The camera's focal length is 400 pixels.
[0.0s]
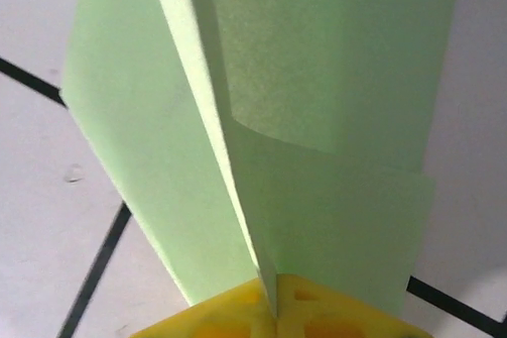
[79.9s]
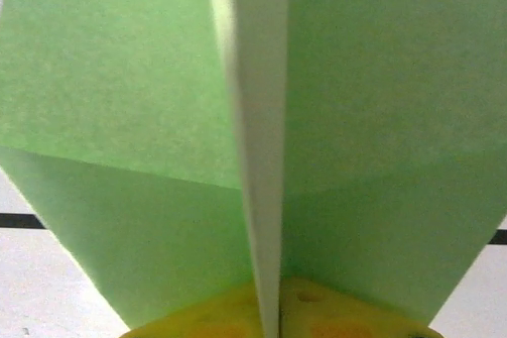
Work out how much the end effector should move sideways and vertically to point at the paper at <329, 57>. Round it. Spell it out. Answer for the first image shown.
right by one inch, up by two inches
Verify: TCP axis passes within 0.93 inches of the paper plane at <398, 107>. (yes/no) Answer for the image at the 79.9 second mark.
no
